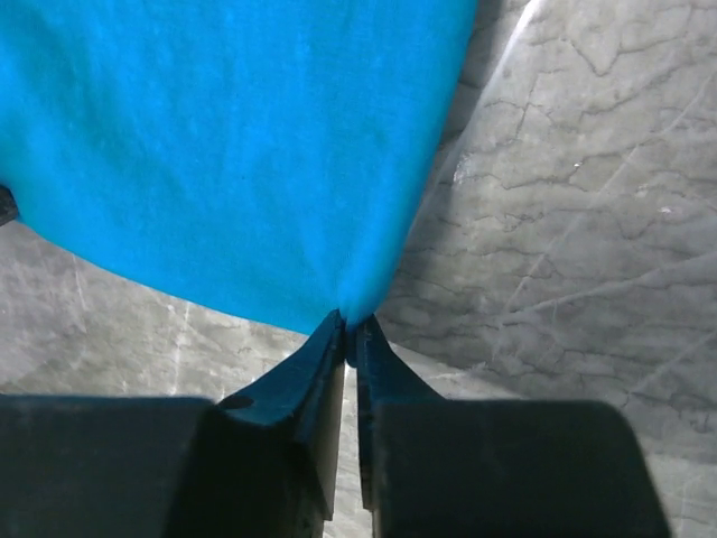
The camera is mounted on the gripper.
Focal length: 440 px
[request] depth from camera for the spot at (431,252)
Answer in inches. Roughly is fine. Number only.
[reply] 5
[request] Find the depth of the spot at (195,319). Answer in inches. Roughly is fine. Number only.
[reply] 8
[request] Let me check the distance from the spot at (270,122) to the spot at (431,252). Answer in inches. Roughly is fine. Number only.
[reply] 2
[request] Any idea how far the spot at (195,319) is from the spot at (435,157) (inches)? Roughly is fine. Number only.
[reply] 5
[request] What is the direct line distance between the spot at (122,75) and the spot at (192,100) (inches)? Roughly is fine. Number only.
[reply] 1
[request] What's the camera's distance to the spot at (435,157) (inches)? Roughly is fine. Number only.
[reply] 5
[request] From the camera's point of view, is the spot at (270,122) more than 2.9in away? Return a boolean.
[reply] True
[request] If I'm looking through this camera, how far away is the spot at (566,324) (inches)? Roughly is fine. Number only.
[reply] 5
